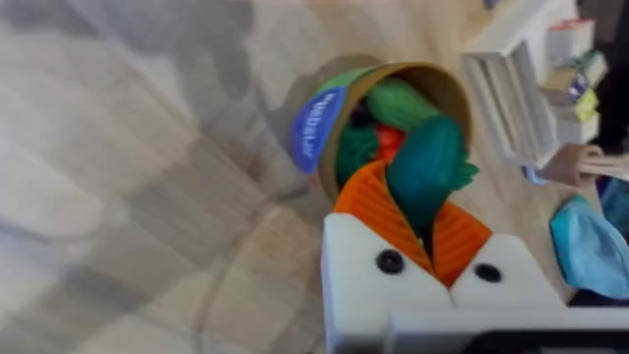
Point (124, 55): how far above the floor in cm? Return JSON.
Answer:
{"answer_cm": 0.0}
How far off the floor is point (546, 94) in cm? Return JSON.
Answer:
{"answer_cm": 5.6}
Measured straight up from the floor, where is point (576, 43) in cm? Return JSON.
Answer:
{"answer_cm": 8.2}
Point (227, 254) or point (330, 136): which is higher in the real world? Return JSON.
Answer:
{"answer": "point (330, 136)"}
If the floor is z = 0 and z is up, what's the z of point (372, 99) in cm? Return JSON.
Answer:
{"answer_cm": 7.6}
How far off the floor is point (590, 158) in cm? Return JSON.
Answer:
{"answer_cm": 6.3}
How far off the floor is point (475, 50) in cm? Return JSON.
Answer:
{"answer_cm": 1.7}
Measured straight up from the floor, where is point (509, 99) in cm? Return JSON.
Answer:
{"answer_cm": 2.4}
